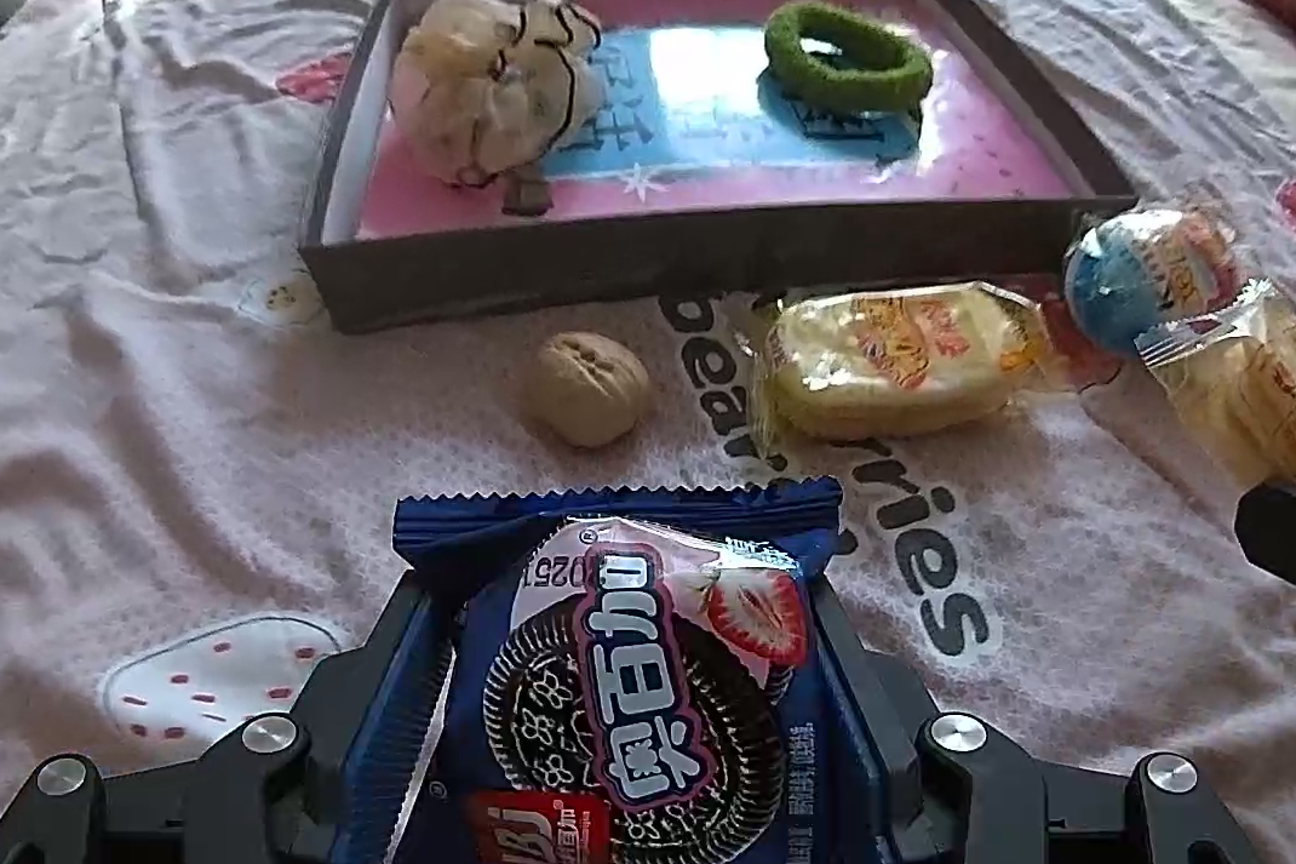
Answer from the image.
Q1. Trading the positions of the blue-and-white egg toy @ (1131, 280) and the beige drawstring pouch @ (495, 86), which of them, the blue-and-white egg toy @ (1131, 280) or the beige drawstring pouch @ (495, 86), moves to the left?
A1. the blue-and-white egg toy

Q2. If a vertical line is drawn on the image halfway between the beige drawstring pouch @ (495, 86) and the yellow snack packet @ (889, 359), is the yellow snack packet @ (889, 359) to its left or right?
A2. right

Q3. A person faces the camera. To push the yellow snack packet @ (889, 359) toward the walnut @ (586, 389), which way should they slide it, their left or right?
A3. right

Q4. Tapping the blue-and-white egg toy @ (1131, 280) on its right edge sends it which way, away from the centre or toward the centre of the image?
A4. toward the centre

